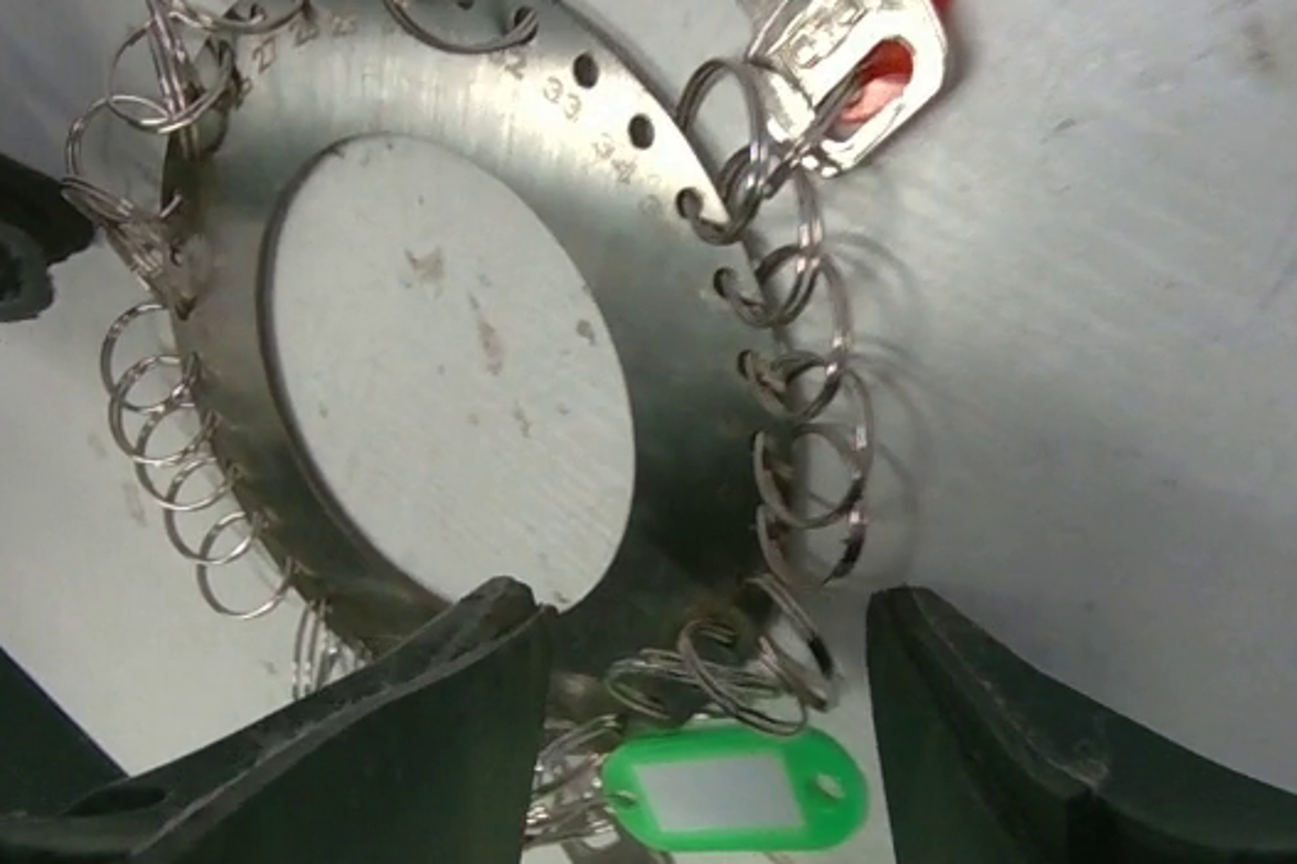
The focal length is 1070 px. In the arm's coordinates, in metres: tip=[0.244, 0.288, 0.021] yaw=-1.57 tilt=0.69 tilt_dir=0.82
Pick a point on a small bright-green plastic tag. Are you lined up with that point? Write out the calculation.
Small bright-green plastic tag: at (717, 788)
Where the gripper would land if lowered straight down: (752, 560)
Offset right in the picture: about -0.006 m
Offset up in the picture: about -0.046 m
Picture right, in the arm's axes = (cos(yaw), sin(yaw)) = (cos(-1.57), sin(-1.57)) = (0.001, -1.000)
Picture up, in the arm's axes = (-sin(yaw), cos(yaw)) = (1.000, 0.001)
Move = offset right * picture right + offset up * picture up = -0.006 * (0.001, -1.000) + (-0.046) * (1.000, 0.001) = (-0.046, 0.006) m
Goal = tip + move = (0.244, 0.288) + (-0.046, 0.006) = (0.198, 0.294) m
Distance to move = sqrt((-0.046)^2 + 0.006^2) = 0.046 m
Lined up (within 0.02 m)? 0.046 >= 0.02, so no
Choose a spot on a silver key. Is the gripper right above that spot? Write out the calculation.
Silver key: at (833, 1)
Where the gripper would land if lowered straight down: (752, 560)
Offset right in the picture: about 0.009 m
Offset up in the picture: about 0.077 m
Picture right, in the arm's axes = (cos(yaw), sin(yaw)) = (cos(-1.57), sin(-1.57)) = (0.001, -1.000)
Picture up, in the arm's axes = (-sin(yaw), cos(yaw)) = (1.000, 0.001)
Move = offset right * picture right + offset up * picture up = 0.009 * (0.001, -1.000) + 0.077 * (1.000, 0.001) = (0.077, -0.009) m
Goal = tip + move = (0.244, 0.288) + (0.077, -0.009) = (0.321, 0.279) m
Distance to move = sqrt(0.077^2 + (-0.009)^2) = 0.078 m
Lined up (within 0.02 m)? 0.078 >= 0.02, so no
